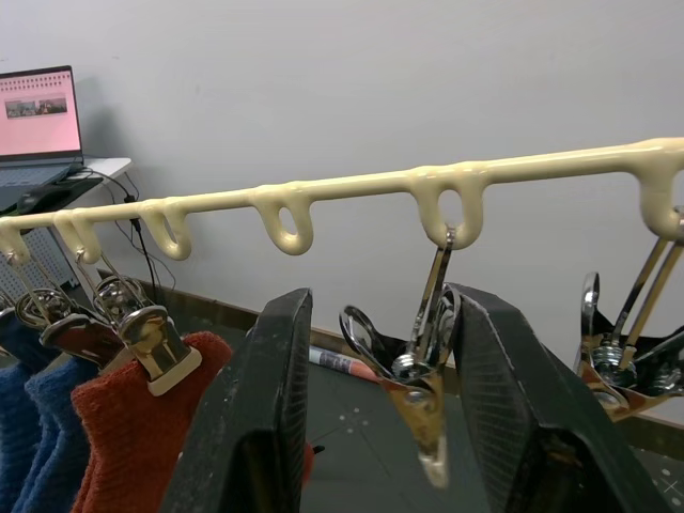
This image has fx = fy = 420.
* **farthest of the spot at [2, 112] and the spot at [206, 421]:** spot at [2, 112]
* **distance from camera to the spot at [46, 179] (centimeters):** 88.8
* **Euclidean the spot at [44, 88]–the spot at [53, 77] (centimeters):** 3.3
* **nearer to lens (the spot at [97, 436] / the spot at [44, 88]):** spot at [97, 436]
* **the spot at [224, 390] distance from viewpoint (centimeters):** 6.8
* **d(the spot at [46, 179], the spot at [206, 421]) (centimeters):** 104.6
